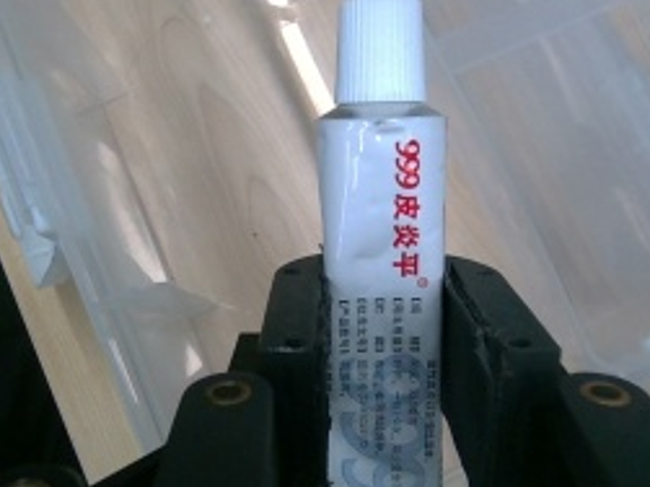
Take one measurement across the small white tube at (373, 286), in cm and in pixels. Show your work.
Physical span ≈ 1.9 cm
Opposite edges: (330, 286), (441, 286)
Apparent span = 441 - 330 = 111 px
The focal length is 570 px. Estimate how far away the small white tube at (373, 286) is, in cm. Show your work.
Distance = focal length * physical span / apparent span = 570 * 1.9 / 111 = 9.8 cm
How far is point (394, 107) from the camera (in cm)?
9.4
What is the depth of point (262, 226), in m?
0.280
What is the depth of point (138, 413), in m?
0.267
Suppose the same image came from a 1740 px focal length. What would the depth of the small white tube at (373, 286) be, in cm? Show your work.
Distance = focal length * physical span / apparent span = 1740 * 1.9 / 111 = 29.8 cm
